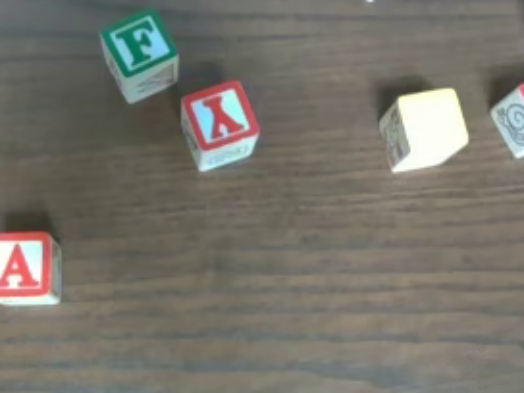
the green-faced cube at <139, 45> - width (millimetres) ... 34
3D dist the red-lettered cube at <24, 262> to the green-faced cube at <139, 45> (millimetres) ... 121
